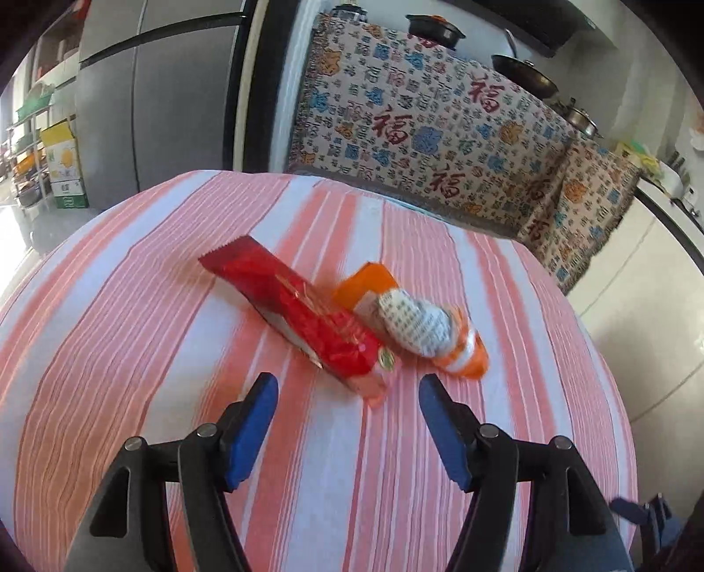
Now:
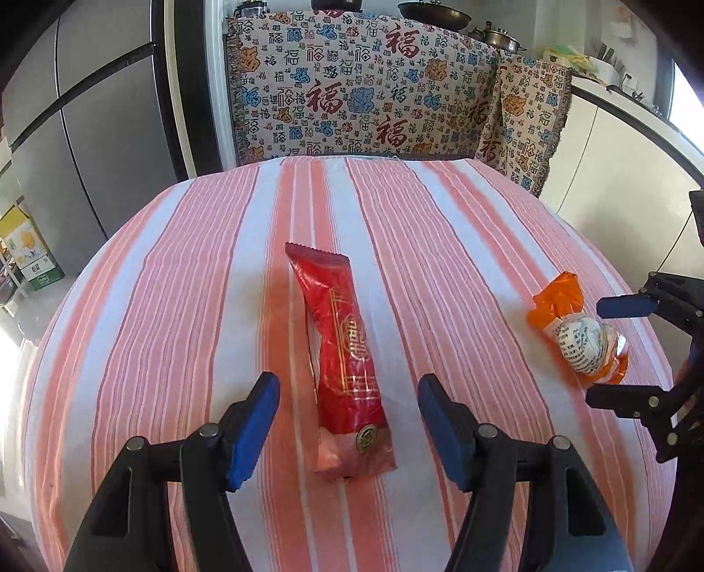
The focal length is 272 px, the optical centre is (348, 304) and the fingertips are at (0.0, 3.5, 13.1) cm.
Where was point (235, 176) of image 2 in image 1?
[261, 183]
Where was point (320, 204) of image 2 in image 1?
[338, 244]
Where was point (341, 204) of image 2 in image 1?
[359, 258]
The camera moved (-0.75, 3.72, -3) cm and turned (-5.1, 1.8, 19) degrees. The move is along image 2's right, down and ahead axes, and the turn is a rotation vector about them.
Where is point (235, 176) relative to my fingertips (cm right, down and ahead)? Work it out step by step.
Same point in image 1: (261, 183)
Lens distortion: too large to triangulate
Depth by eye ≈ 27.3 cm
Right of the camera ≈ -13.2 cm
Down from the camera ≈ -14.9 cm
From the fingertips = (right, down, depth) - fingertips = (-13.2, -14.9, 27.3) - (0.0, 3.5, 13.1) = (-13.2, -18.4, 14.2) cm
Between the fingers? no
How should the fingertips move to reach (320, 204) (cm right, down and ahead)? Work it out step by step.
Same point in image 1: (338, 244)
Lens distortion: too large to triangulate
Depth by eye ≈ 23.9 cm
Right of the camera ≈ -2.5 cm
Down from the camera ≈ -9.2 cm
From the fingertips = (right, down, depth) - fingertips = (-2.5, -9.2, 23.9) - (0.0, 3.5, 13.1) = (-2.5, -12.7, 10.8) cm
Between the fingers? no
